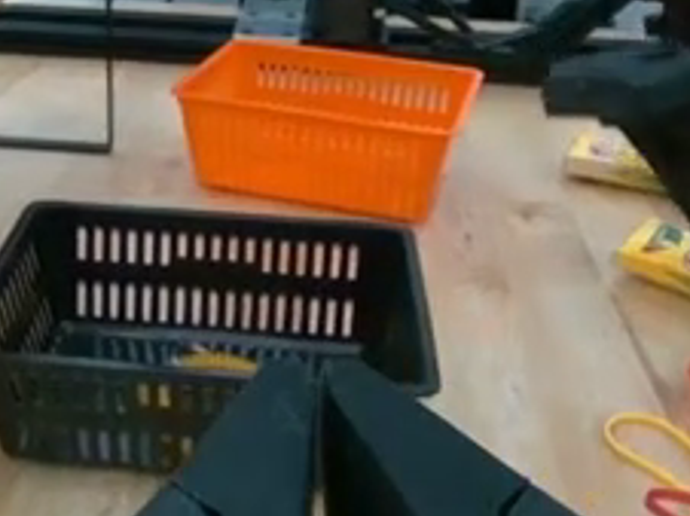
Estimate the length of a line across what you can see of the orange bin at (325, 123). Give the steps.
Physical size ~ 14.2 cm
Opposite edges: (182, 105), (447, 146)
Size in pixels = sqrt((447 - 182)**2 + (146 - 105)**2) = 268 px
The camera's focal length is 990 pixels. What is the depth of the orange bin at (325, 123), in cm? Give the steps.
Depth = focal length * physical size / size in pixels = 990 * 14.2 / 268 = 52.5 cm
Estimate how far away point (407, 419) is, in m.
0.088
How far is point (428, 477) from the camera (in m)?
0.076
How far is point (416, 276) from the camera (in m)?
0.364
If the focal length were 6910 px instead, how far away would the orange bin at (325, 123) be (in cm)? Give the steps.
Depth = focal length * physical size / size in pixels = 6910 * 14.2 / 268 = 366.1 cm
